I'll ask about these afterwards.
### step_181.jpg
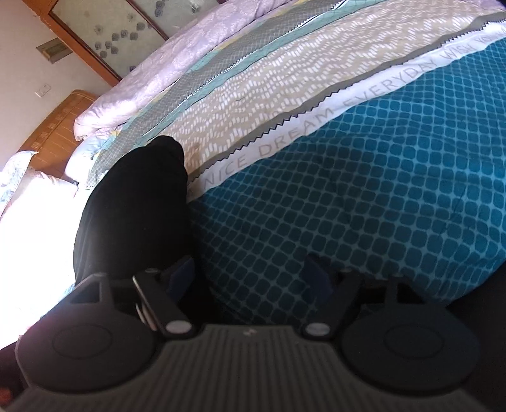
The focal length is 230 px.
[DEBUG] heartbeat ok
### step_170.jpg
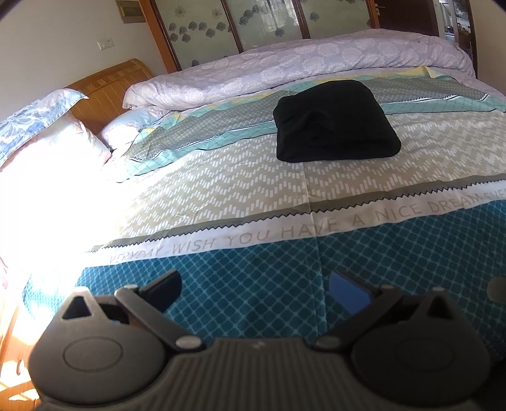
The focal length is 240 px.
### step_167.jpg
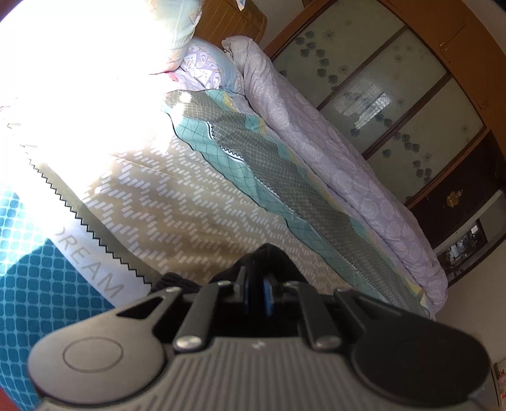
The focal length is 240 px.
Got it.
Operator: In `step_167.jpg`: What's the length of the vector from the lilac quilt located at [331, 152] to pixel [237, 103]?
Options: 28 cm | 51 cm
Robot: 51 cm
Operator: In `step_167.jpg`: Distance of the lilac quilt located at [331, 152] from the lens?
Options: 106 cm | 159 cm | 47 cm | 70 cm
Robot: 106 cm
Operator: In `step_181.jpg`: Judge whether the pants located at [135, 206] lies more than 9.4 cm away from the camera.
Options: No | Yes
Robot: Yes
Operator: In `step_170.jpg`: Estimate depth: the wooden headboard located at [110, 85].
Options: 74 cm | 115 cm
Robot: 115 cm
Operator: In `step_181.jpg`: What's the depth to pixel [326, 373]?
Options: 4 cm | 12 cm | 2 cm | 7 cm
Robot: 4 cm
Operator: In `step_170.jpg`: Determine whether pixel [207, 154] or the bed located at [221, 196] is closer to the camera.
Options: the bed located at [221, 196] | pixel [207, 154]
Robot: the bed located at [221, 196]
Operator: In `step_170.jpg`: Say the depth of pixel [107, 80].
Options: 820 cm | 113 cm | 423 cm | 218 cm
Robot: 113 cm
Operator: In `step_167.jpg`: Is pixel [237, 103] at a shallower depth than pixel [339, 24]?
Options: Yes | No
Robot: Yes
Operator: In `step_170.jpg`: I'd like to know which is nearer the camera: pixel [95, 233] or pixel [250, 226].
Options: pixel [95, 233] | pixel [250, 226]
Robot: pixel [250, 226]
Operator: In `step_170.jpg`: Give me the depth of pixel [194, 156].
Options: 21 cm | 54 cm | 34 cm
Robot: 54 cm
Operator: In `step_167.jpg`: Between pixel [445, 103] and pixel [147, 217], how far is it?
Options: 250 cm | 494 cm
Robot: 250 cm
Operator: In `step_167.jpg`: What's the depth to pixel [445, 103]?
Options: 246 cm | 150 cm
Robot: 150 cm
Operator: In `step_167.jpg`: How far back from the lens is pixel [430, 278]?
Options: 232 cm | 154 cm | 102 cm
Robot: 102 cm
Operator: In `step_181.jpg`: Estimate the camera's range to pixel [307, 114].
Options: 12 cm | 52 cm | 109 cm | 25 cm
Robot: 25 cm
